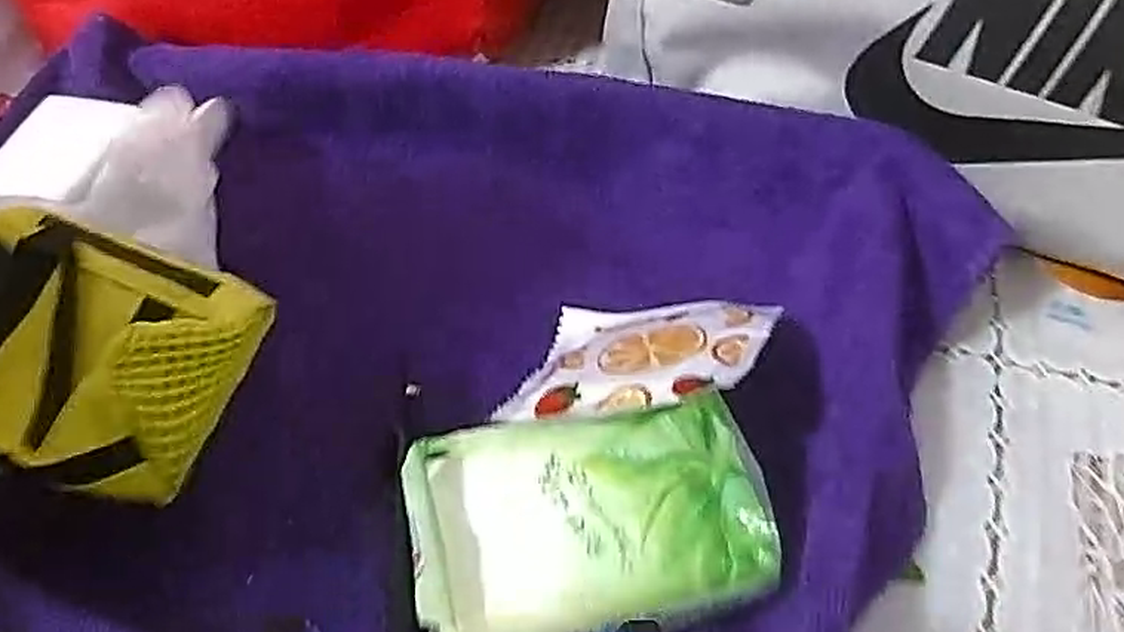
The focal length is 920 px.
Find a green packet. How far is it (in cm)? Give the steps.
Pixel: (547, 530)
Edges: (414, 572), (760, 478)
Span in the image = sqrt((760 - 414)^2 + (572 - 478)^2) = 359 px
Actual span: about 7.6 cm
Depth = focal length * actual span / span in the image = 920 * 7.6 / 359 = 19.5 cm
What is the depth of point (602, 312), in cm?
25.3
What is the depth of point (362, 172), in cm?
30.6
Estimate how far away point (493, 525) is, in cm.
19.0
